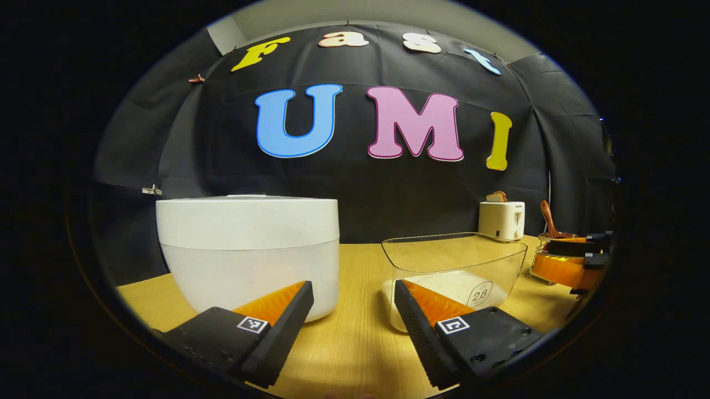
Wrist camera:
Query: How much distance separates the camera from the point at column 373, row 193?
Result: about 58.7 cm
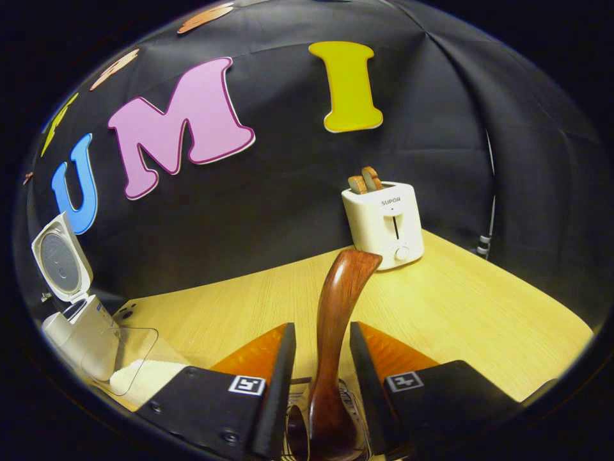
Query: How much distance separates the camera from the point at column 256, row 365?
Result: about 7.9 cm
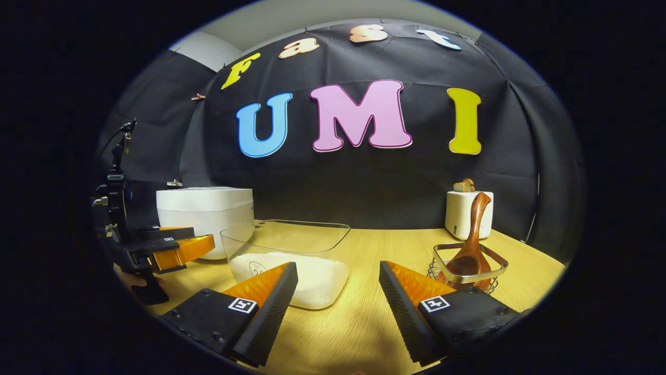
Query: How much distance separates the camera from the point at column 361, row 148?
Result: about 56.0 cm
